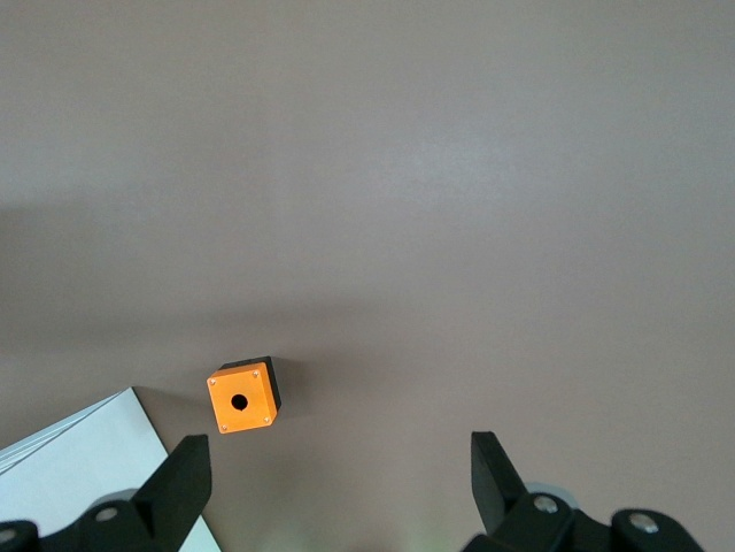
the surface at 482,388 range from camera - 637 millimeters
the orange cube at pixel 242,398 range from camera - 590 millimeters
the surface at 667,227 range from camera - 603 millimeters
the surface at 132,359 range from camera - 642 millimeters
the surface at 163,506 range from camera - 116 millimeters
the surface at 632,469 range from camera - 648 millimeters
